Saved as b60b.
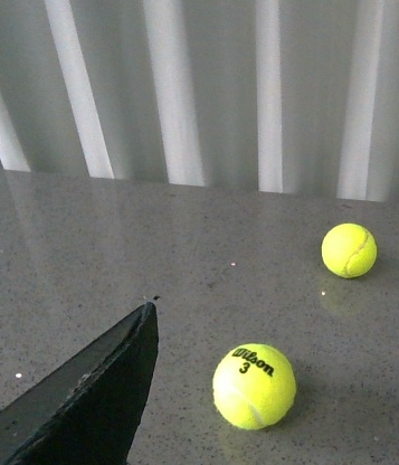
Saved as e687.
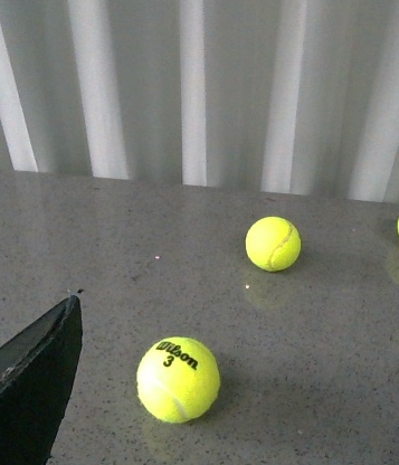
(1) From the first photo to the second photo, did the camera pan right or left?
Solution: right
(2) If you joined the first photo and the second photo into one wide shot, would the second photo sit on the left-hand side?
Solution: no
